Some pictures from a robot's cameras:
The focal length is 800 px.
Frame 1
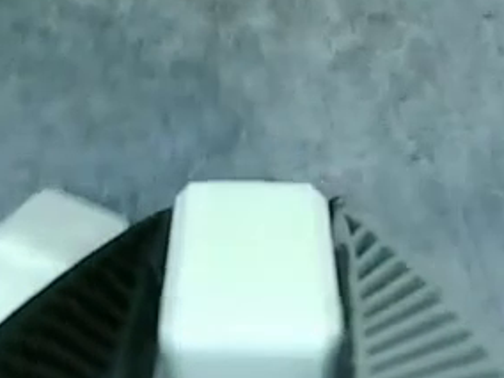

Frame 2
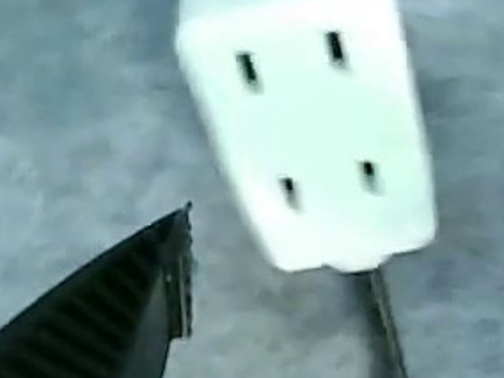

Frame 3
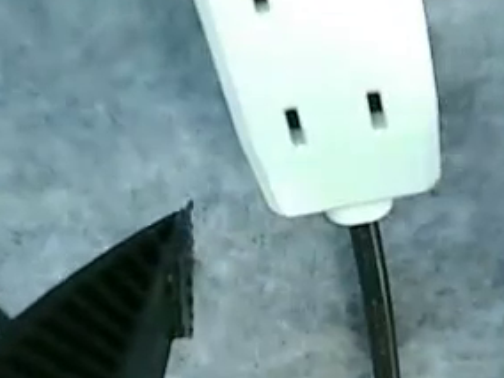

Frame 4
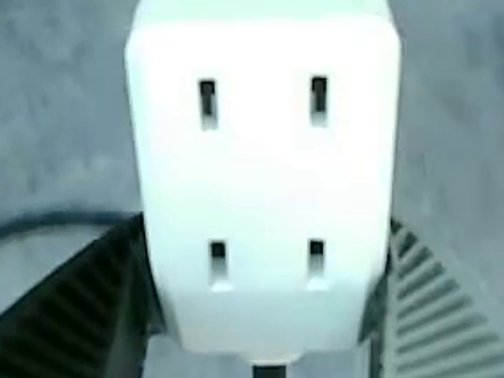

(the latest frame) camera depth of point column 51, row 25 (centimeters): 16.2
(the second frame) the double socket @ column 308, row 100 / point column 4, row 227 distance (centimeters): 6.5
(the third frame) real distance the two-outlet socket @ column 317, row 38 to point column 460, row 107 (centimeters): 4.0
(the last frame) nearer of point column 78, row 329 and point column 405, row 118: point column 78, row 329
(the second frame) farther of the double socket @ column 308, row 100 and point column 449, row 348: point column 449, row 348
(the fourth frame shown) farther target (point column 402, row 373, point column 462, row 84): point column 462, row 84
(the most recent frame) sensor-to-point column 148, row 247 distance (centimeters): 12.1
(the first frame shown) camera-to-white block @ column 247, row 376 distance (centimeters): 10.6
